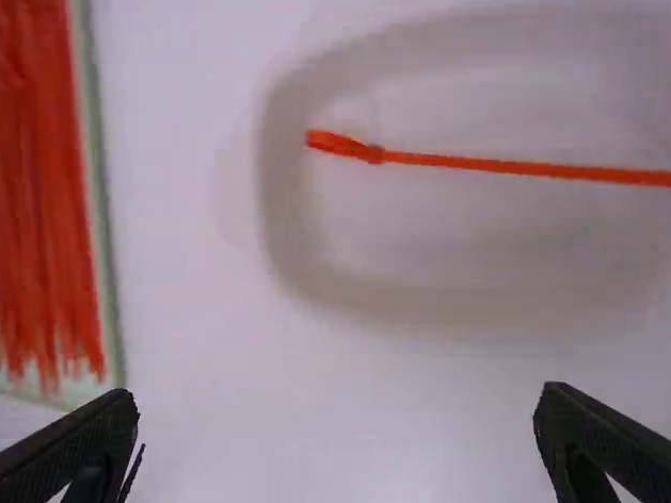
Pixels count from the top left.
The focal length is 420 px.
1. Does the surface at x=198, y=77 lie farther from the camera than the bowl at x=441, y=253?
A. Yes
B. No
A.
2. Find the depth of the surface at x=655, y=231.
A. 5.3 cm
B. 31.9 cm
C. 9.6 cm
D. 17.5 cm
D.
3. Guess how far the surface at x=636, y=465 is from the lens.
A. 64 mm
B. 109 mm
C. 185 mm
A.
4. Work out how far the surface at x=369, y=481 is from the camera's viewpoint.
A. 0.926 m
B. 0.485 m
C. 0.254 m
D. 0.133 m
C.
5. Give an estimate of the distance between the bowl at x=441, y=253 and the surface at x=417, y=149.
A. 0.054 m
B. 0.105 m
A.
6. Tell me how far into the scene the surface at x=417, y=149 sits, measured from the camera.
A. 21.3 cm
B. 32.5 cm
A.
